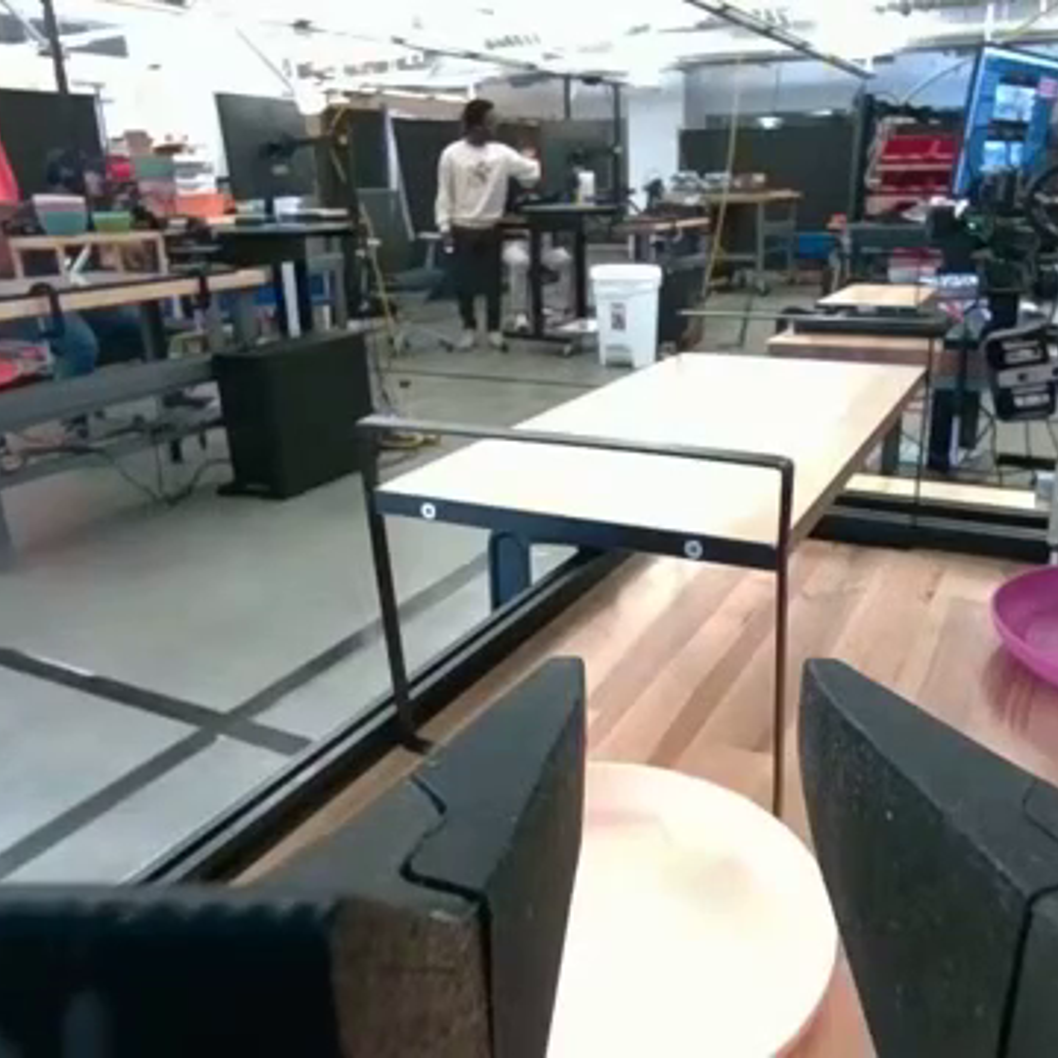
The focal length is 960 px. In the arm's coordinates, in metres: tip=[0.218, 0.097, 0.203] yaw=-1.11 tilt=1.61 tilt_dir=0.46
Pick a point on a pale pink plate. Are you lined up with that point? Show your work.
Pale pink plate: at (700, 930)
Where the gripper would land if lowered straight down: below the picture
Gap right in the picture ≈ 0.015 m
Gap up in the picture ≈ 0.212 m
Picture right, in the arm's axes = (cos(yaw), sin(yaw)) = (cos(-1.11), sin(-1.11)) = (0.445, -0.896)
Picture up, in the arm's axes = (-sin(yaw), cos(yaw)) = (0.896, 0.445)
Move = gap right × picture right + gap up × picture up = 0.015 × (0.445, -0.896) + 0.212 × (0.896, 0.445) = (0.197, 0.081) m
Target = tip + move = (0.218, 0.097) + (0.197, 0.081) = (0.415, 0.178) m
Distance to move = √(0.197² + 0.081²) = 0.213 m
Lined up (within 0.02 m)? 0.213 ≥ 0.02, so no
